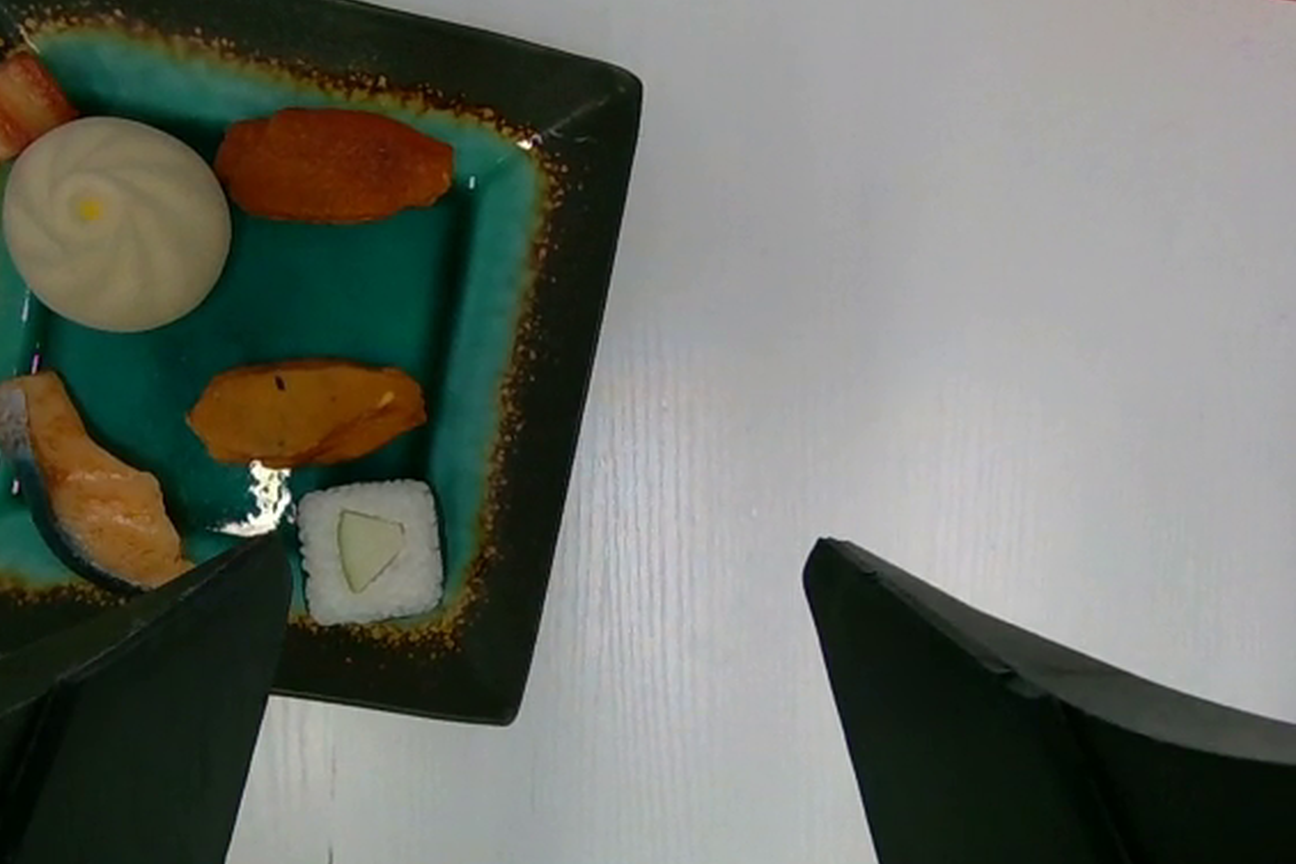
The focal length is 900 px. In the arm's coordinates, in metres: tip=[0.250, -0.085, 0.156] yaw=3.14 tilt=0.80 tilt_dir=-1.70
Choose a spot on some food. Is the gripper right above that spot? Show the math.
Food: at (299, 163)
Spot straight below the gripper: (504, 479)
Offset right in the image ≈ -0.060 m
Offset up in the image ≈ 0.093 m
Image right, in the arm's axes = (cos(yaw), sin(yaw)) = (cos(3.14), sin(3.14)) = (-1.000, 0.002)
Image up, in the arm's axes = (-sin(yaw), cos(yaw)) = (-0.002, -1.000)
Move = offset right · image right + offset up · image up = -0.060 · (-1.000, 0.002) + 0.093 · (-0.002, -1.000) = (0.060, -0.093) m
Target = tip + move = (0.250, -0.085) + (0.060, -0.093) = (0.310, -0.178) m
Length of the move = √(0.060² + (-0.093)²) = 0.111 m
Lined up (within 0.02 m)? 0.111 ≥ 0.02, so no
